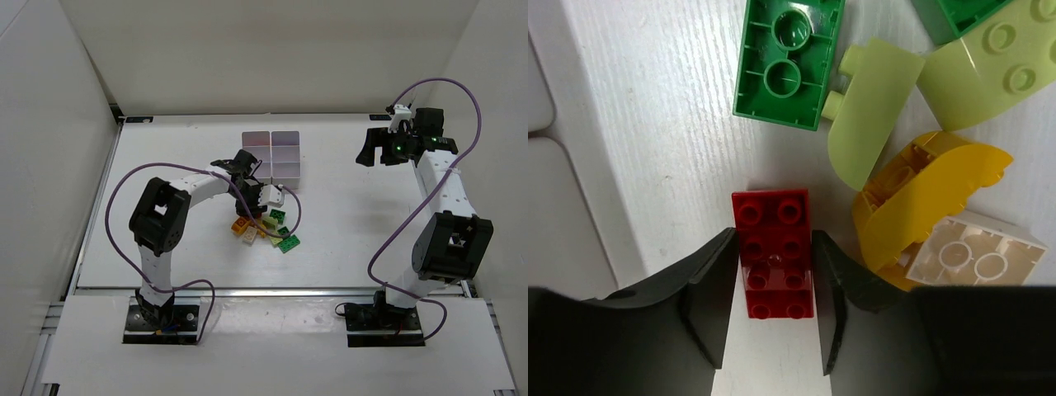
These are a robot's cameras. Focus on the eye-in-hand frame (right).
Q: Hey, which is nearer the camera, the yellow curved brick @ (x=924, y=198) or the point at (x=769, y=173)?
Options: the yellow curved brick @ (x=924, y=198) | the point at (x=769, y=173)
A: the yellow curved brick @ (x=924, y=198)
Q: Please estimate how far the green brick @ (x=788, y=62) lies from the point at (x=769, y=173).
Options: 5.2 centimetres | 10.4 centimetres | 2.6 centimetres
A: 5.2 centimetres
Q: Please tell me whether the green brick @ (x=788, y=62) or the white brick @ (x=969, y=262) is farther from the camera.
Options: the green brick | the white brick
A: the white brick
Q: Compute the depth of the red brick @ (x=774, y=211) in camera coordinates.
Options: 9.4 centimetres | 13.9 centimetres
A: 13.9 centimetres
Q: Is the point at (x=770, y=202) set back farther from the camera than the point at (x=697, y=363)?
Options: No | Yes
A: Yes
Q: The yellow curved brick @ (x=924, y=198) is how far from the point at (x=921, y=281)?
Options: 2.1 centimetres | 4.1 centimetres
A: 4.1 centimetres
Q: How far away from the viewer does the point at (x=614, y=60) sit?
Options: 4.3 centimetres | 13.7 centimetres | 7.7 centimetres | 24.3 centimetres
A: 13.7 centimetres
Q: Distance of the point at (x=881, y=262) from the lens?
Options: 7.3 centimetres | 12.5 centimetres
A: 12.5 centimetres
